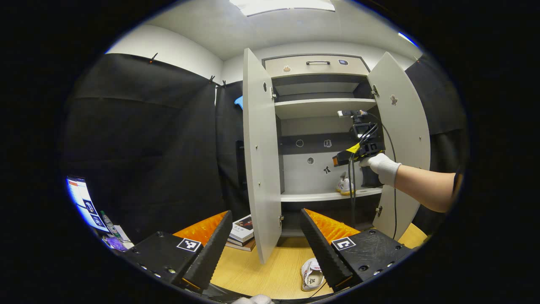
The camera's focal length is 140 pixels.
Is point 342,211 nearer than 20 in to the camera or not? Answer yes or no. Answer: No.
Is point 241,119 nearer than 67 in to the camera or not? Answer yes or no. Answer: Yes.
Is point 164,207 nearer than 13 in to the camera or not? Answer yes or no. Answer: No.
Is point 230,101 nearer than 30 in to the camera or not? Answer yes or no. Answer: No.
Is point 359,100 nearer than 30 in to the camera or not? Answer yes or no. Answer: Yes.
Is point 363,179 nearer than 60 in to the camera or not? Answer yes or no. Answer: Yes.
